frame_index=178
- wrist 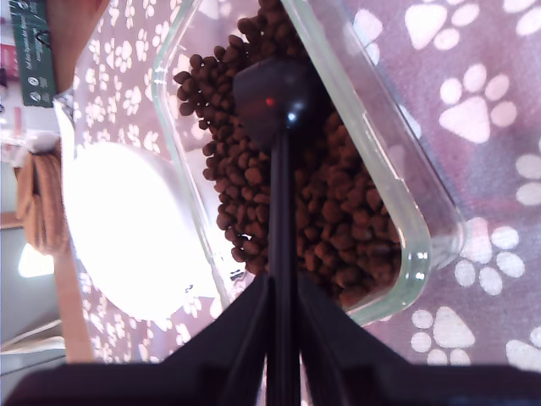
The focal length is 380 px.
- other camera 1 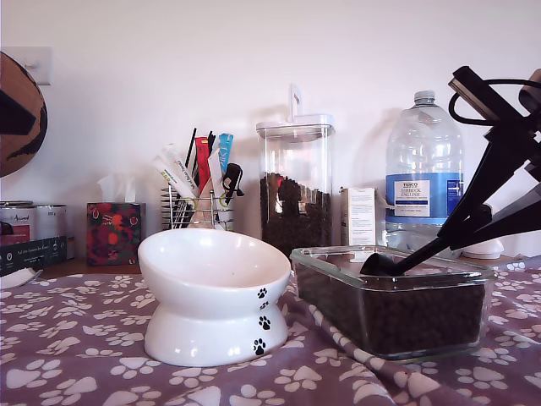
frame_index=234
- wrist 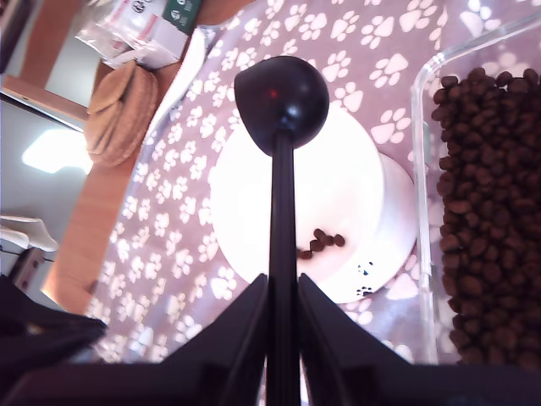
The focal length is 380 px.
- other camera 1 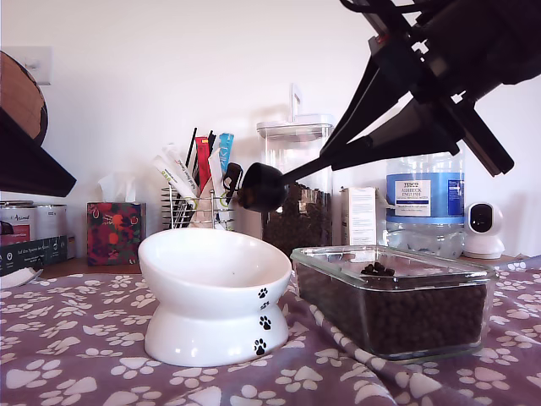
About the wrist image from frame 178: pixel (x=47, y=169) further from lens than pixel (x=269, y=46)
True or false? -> true
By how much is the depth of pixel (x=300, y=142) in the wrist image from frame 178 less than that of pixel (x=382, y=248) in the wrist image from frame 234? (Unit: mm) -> 72
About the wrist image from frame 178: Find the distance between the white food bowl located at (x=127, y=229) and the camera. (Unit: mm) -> 280
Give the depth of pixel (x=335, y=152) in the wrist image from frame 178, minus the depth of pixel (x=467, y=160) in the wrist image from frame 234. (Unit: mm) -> -40
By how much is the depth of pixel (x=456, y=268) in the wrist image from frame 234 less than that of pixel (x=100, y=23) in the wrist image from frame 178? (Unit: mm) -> 289
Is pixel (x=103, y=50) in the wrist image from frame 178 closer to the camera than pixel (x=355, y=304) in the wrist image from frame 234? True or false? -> false
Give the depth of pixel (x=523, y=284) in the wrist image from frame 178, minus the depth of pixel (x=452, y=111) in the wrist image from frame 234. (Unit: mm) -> -70
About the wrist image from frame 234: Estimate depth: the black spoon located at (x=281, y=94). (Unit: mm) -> 169
